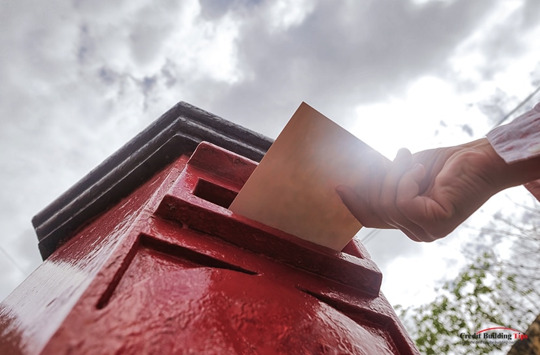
Determine the physical width of the envelope at column 306, row 181. Use m. Digits only.
0.105
